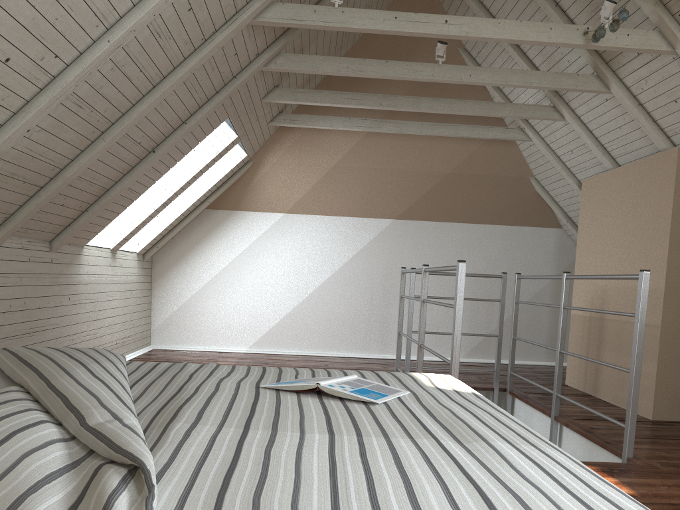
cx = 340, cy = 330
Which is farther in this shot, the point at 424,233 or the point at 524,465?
the point at 424,233

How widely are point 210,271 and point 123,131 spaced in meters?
2.73

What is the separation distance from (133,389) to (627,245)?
3.37 metres

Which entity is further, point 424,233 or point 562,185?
point 424,233

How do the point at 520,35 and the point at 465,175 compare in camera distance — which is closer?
the point at 520,35

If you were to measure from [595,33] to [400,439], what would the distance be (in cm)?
240

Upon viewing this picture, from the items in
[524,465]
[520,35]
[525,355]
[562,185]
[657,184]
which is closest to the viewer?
[524,465]

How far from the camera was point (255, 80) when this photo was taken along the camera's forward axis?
11.4 feet

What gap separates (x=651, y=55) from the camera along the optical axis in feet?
9.75

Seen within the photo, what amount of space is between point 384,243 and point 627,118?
235 centimetres

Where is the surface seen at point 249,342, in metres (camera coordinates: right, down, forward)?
(-0.84, 0.11, 5.42)

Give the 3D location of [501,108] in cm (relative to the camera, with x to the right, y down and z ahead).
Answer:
(109, -150, 394)

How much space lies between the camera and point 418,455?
88 cm

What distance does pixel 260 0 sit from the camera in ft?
8.49

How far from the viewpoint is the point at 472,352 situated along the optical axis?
5536 mm

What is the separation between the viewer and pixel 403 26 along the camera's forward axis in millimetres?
2699

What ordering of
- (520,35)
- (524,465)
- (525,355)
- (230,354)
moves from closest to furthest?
(524,465) < (520,35) < (230,354) < (525,355)

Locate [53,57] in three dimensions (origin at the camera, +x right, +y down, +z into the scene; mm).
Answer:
(-937, -894, 1909)

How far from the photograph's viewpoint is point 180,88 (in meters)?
2.81

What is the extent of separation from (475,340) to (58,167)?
3965 mm

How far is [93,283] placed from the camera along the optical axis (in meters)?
3.88

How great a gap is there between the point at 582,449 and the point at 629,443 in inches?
21.2

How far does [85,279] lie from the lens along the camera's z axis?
3.74m
